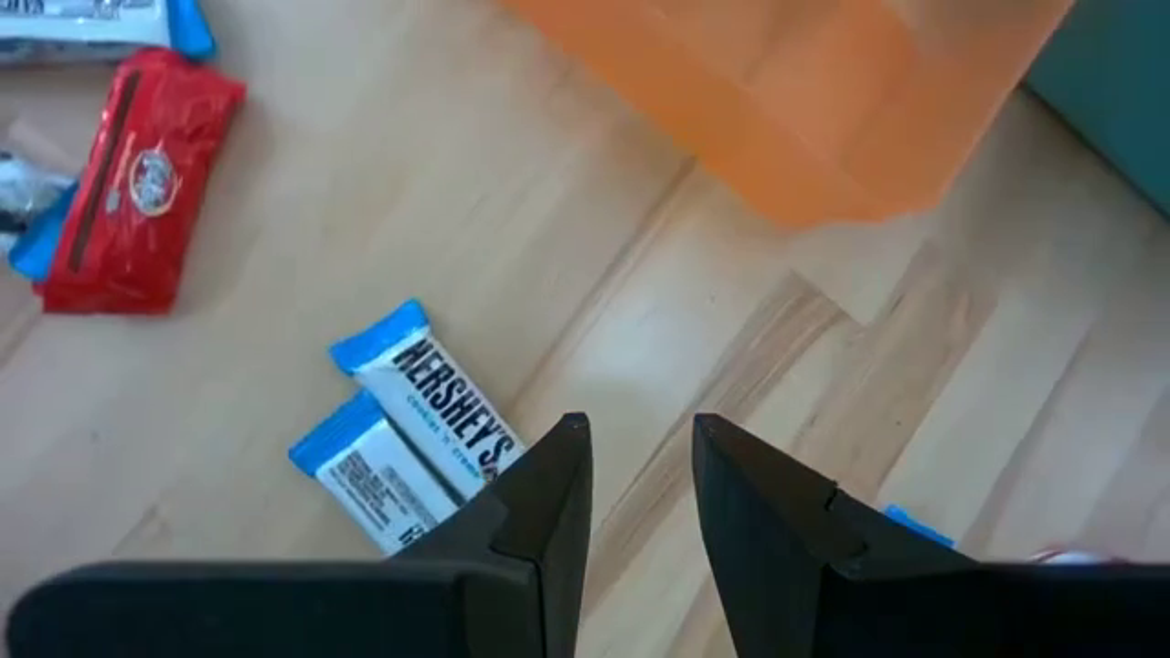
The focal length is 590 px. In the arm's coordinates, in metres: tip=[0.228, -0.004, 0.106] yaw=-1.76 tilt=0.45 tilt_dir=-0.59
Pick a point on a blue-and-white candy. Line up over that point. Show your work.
Blue-and-white candy: at (415, 445)
Where the gripper would land: (562, 406)
Gap right in the picture ≈ -0.053 m
Gap up in the picture ≈ -0.012 m
Picture right, in the arm's axes = (cos(yaw), sin(yaw)) = (cos(-1.76), sin(-1.76)) = (-0.188, -0.982)
Picture up, in the arm's axes = (-sin(yaw), cos(yaw)) = (0.982, -0.188)
Move = gap right × picture right + gap up × picture up = -0.053 × (-0.188, -0.982) + (-0.012) × (0.982, -0.188) = (-0.002, 0.054) m
Goal = tip + move = (0.228, -0.004) + (-0.002, 0.054) = (0.226, 0.050) m
Length of the move = √((-0.002)² + 0.054²) = 0.054 m
Lined up before moving (within 0.02 m)? 0.054 ≥ 0.02, so no
